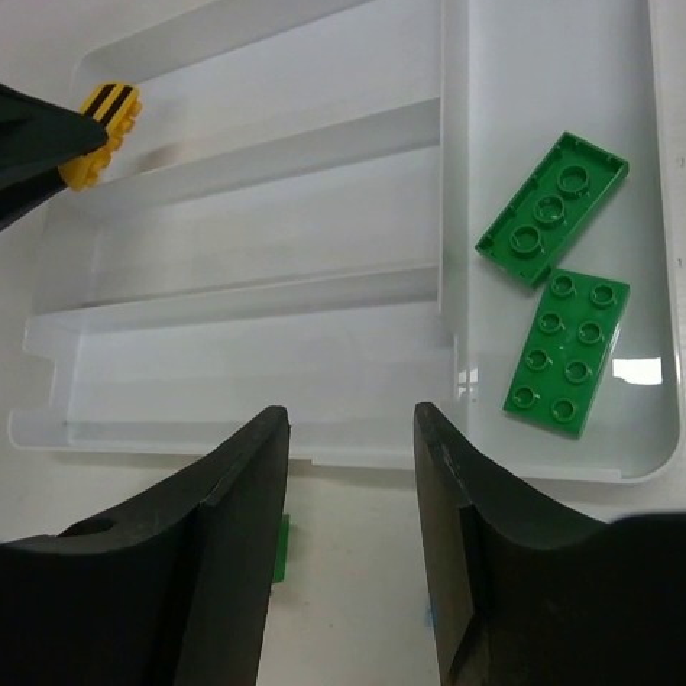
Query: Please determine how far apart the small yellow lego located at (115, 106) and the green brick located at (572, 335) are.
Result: The distance is about 0.269 m.
